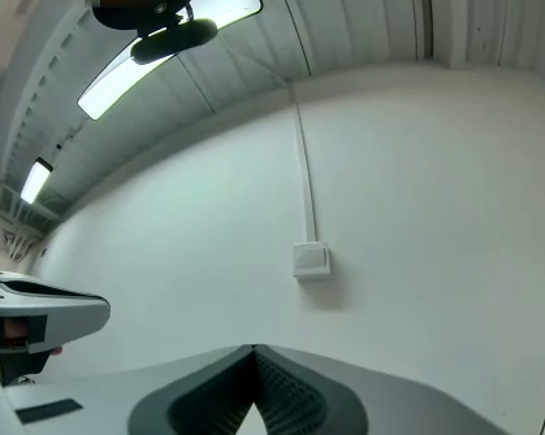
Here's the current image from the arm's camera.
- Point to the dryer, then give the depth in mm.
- I can't tell, because I don't see any dryer.
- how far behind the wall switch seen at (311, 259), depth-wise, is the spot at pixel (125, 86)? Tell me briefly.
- It's 371 mm deeper.
